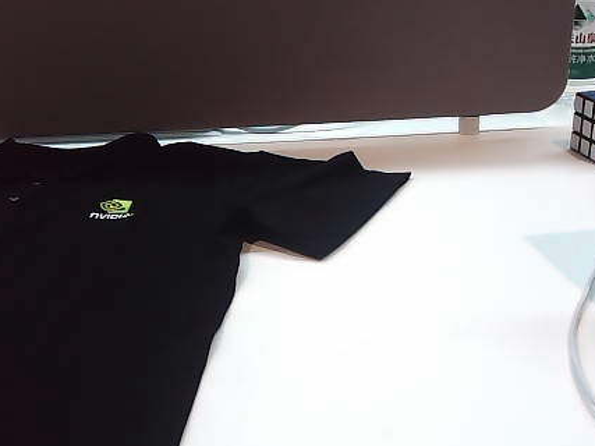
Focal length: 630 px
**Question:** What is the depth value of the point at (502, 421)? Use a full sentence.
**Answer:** Measured from the camera, the point at (502, 421) is 0.308 m away.

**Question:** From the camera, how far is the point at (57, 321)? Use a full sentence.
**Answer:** The depth at the point at (57, 321) is 0.419 m.

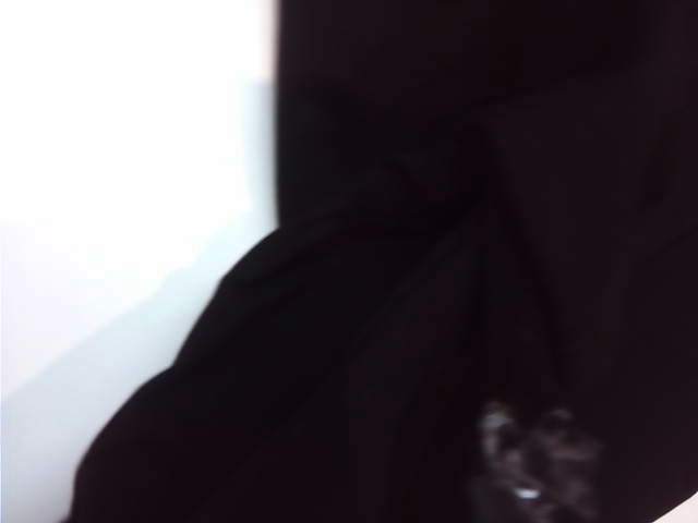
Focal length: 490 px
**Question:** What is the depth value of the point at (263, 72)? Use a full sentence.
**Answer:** Measured from the camera, the point at (263, 72) is 0.136 m away.

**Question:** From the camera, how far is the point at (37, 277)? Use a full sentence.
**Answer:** The depth at the point at (37, 277) is 0.114 m.

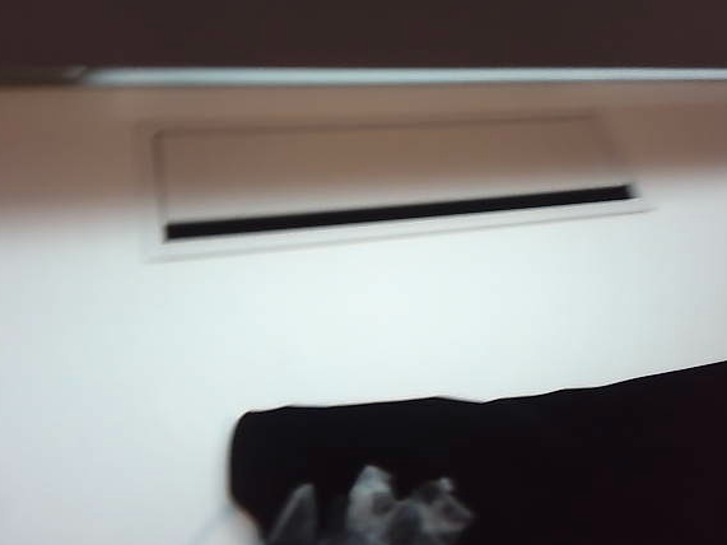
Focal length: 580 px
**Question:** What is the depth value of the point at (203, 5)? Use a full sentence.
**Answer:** Measured from the camera, the point at (203, 5) is 0.383 m away.

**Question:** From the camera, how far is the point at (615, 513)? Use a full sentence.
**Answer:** The depth at the point at (615, 513) is 0.306 m.

